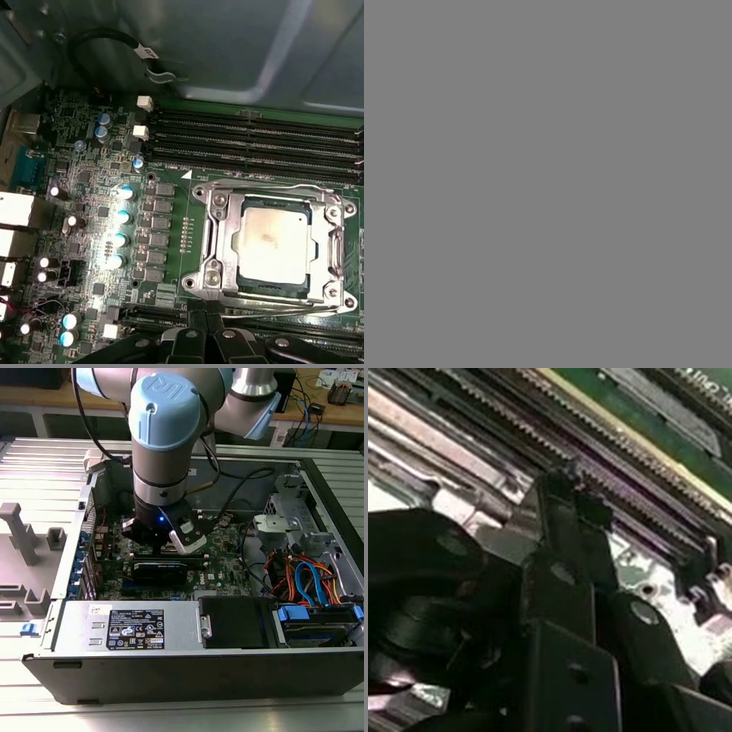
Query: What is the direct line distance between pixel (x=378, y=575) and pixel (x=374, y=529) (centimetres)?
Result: Roughly 1.1cm in a straight line.
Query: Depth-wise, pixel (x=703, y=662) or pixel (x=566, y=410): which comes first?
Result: Pixel (x=566, y=410) is closest.
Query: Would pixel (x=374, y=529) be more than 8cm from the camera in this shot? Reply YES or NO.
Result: YES
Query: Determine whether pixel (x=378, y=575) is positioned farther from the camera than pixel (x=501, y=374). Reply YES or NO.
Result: NO
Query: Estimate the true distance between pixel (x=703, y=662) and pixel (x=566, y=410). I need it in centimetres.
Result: About 8.6cm apart.
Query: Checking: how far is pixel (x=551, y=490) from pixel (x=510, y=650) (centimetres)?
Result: 5.8cm or so.
